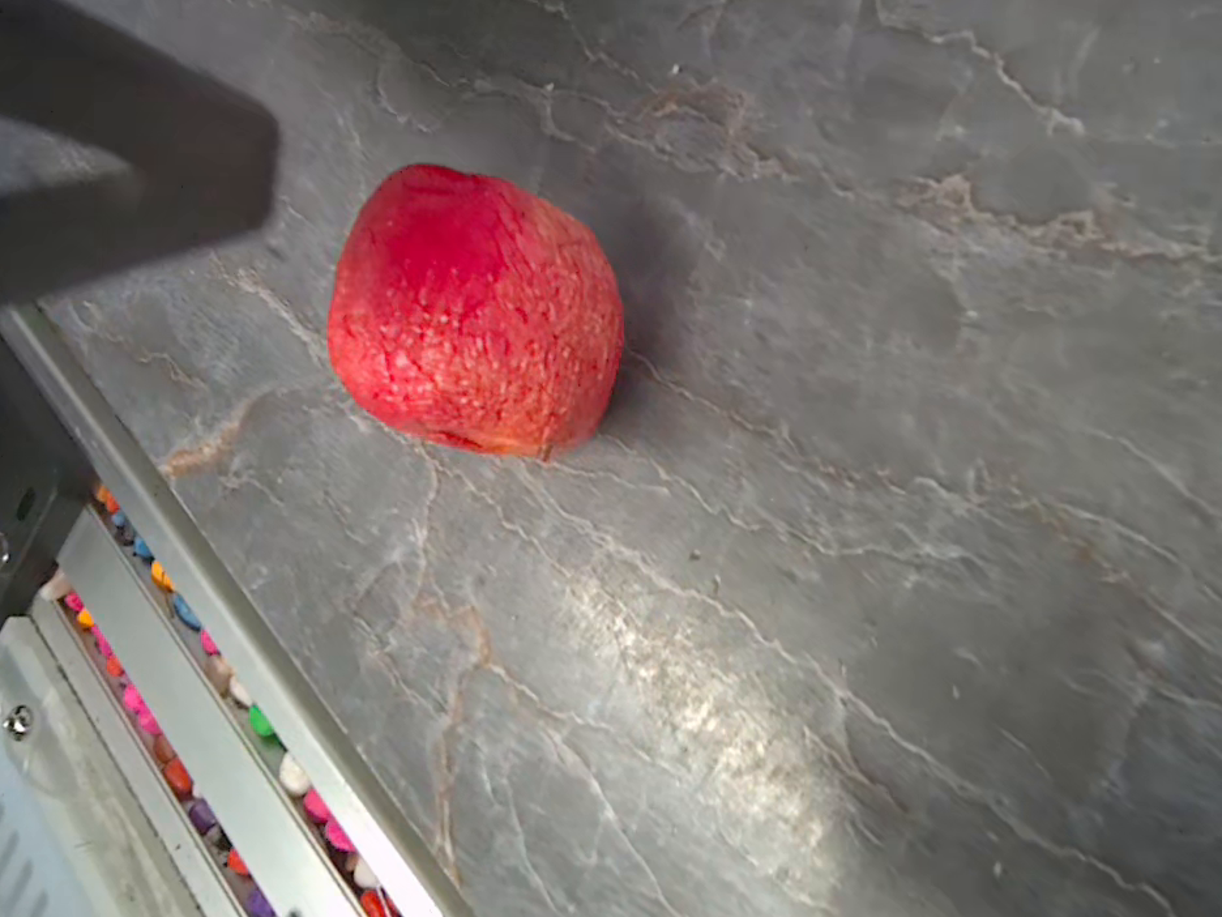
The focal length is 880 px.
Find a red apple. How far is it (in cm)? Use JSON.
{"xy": [474, 294], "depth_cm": 15.1}
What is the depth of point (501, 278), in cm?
15.2
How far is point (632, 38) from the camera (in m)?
0.203
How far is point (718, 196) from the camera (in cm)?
18.9
